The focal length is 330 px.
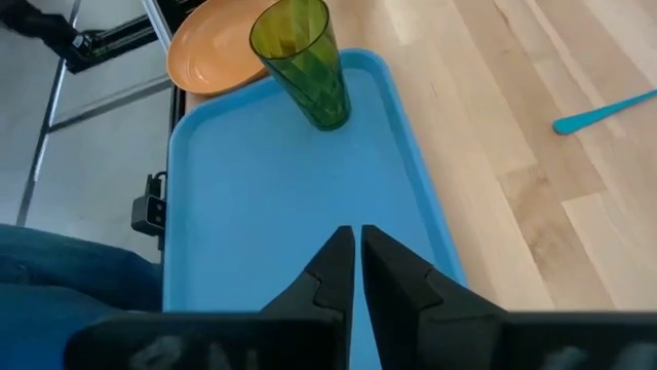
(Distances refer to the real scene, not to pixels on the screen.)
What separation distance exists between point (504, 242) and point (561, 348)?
354 millimetres

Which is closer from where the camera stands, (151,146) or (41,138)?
(151,146)

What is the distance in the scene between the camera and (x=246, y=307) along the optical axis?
0.405m

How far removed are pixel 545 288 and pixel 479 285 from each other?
0.059 m

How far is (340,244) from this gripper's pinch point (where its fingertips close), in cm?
2.1

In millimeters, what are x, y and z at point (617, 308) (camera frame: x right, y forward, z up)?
(260, 296, -110)

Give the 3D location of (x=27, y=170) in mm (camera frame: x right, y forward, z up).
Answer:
(-1977, 2171, 102)

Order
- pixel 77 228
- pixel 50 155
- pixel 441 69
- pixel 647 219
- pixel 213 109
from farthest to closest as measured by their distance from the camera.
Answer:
pixel 50 155 → pixel 77 228 → pixel 213 109 → pixel 441 69 → pixel 647 219

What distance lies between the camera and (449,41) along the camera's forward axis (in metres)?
0.476

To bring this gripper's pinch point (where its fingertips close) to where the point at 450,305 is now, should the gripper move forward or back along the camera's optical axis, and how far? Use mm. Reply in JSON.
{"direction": "back", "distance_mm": 50}

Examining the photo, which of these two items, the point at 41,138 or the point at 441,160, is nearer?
the point at 441,160

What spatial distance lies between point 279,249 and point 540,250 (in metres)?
0.290

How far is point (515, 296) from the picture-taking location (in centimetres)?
32.4

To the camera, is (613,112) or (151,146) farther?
(151,146)

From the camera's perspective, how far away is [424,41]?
48.9 centimetres

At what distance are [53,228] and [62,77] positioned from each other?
1.299 meters

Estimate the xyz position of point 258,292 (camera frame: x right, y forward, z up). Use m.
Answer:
(-0.085, 0.409, -0.131)

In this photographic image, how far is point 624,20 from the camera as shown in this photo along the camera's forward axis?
40.9cm

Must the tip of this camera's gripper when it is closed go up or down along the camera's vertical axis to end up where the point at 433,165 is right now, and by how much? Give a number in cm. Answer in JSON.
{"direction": "up", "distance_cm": 4.3}

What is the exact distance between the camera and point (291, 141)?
1.601 ft

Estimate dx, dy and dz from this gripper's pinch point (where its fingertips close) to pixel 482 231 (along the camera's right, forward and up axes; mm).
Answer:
(157, 249, -31)

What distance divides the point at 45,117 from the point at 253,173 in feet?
8.852

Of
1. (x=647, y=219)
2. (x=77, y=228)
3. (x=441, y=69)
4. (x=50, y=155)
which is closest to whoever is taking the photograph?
(x=647, y=219)

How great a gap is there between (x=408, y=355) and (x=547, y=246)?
0.342 metres

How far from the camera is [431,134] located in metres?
0.425

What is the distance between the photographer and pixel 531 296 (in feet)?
1.050

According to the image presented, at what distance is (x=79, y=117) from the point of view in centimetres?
222.7
